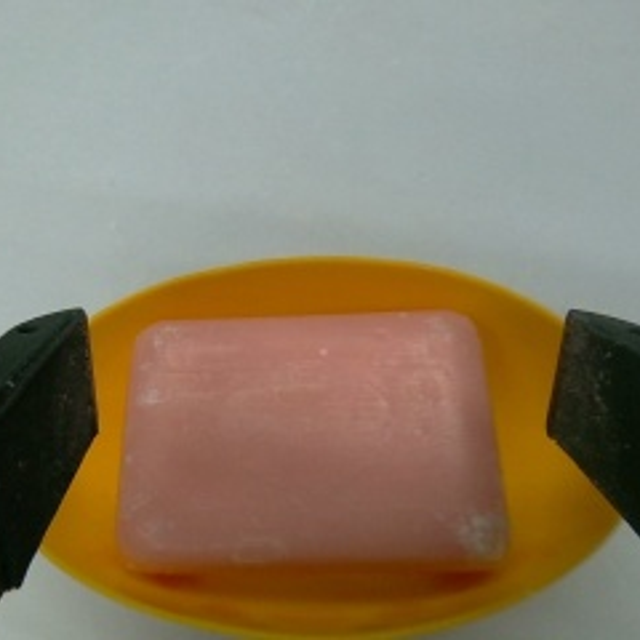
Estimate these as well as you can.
Compared to 70 millimetres, is the soap bar wider? Write 1 for yes and 0 for no.
0
How long is the soap bar at its longest point? Use millimeters.
73
What is the distance between the camera and the soap bar? Use millimeters.
113
